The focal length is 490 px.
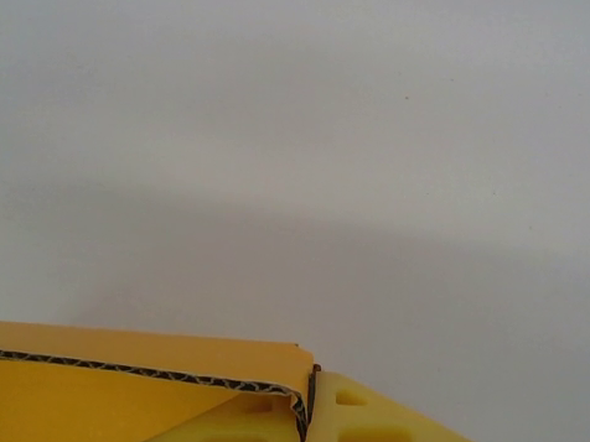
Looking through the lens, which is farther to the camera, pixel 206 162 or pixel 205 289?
pixel 206 162

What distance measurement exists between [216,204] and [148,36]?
0.470 feet

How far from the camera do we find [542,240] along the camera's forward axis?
22.2 centimetres

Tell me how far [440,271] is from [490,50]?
0.14 meters

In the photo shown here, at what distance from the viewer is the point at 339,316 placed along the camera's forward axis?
21.8cm

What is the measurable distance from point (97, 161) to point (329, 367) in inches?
6.90

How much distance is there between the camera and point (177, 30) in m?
0.32

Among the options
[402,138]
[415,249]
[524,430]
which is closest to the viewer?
[524,430]

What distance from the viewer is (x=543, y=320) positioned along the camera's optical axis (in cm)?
20.5

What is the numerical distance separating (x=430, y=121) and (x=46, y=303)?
219mm

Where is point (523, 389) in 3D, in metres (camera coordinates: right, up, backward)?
(0.093, -0.068, -0.194)

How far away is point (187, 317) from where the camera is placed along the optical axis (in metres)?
0.23

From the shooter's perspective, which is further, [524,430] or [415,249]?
[415,249]

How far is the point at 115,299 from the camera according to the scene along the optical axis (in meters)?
0.24

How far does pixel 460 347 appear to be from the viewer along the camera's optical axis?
0.20 metres

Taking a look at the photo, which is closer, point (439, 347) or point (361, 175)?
point (439, 347)

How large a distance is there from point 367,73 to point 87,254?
18.4cm

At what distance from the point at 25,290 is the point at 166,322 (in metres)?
0.08

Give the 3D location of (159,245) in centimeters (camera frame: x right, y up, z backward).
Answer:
(-6.9, -1.3, -24.7)

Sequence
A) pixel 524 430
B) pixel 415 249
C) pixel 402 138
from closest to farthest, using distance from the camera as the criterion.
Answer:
pixel 524 430
pixel 415 249
pixel 402 138

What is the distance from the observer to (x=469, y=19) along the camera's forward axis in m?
0.29

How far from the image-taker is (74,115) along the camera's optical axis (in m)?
0.30

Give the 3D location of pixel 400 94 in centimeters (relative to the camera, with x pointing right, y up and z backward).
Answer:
(5.9, 7.1, -27.1)
